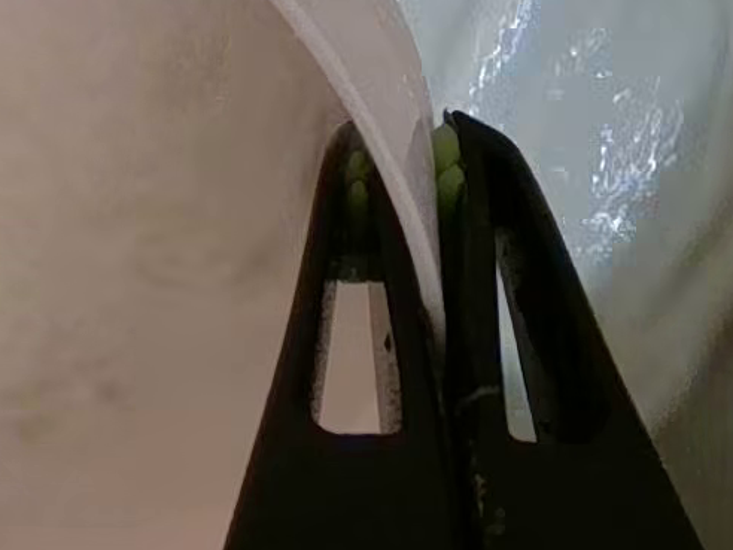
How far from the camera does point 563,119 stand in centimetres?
37.0

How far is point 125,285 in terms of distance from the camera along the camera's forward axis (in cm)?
19.3

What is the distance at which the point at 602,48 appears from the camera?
0.356m

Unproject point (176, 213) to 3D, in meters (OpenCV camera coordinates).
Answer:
(-0.038, -0.012, 0.186)

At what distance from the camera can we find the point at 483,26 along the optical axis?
14.07 inches

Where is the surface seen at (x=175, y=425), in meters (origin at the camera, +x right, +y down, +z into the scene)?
(-0.037, 0.029, 0.188)

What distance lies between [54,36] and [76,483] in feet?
0.279

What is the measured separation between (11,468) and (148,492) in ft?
0.093

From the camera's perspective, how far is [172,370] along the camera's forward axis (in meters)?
0.191

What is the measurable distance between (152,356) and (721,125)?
0.826 feet

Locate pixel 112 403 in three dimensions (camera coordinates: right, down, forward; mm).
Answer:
(-51, 25, 191)

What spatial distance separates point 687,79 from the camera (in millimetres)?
354

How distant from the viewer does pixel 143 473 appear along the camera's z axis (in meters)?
0.185

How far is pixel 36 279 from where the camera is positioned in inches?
7.63

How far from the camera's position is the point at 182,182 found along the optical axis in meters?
0.183

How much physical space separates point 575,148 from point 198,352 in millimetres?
227
